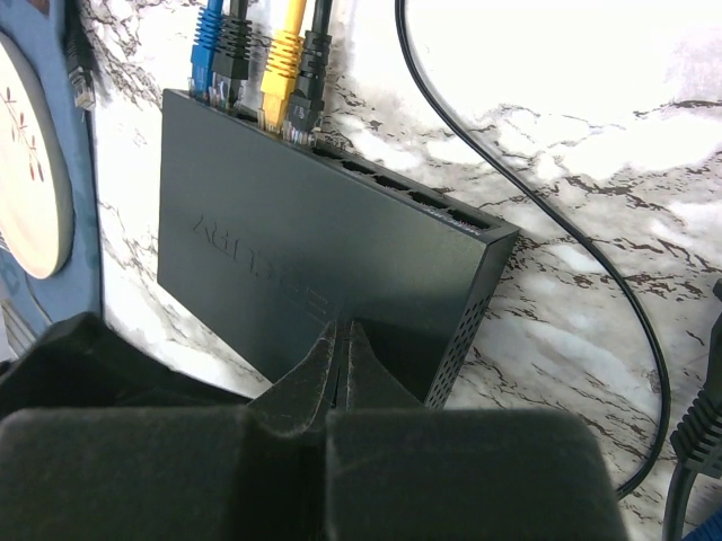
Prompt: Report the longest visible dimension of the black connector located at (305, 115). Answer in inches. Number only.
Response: 1.4

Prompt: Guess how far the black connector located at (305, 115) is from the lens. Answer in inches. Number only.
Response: 6.1

